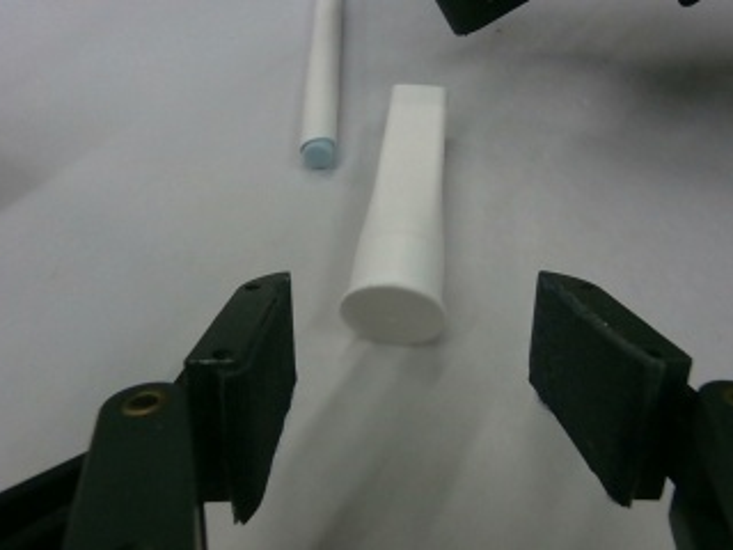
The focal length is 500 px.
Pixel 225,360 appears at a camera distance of 0.07 m.
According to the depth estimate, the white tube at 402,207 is 0.13 m from the camera.
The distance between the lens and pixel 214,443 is 0.07 m.
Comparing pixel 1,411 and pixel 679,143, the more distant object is pixel 679,143.
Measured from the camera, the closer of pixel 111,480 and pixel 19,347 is pixel 111,480.
